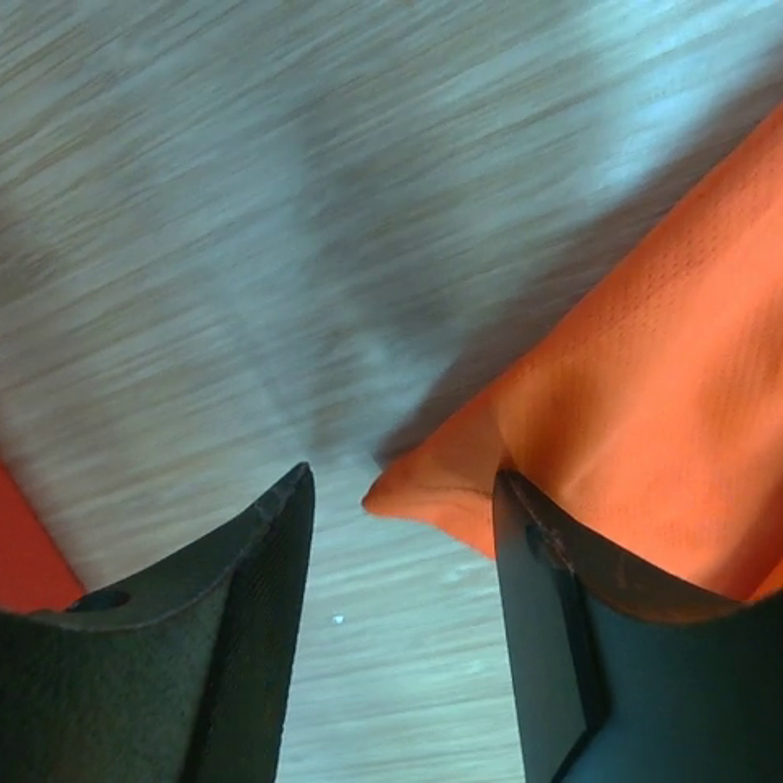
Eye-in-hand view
I need the distance from the fingertips to the orange cloth at column 731, row 411. 7.1 centimeters.
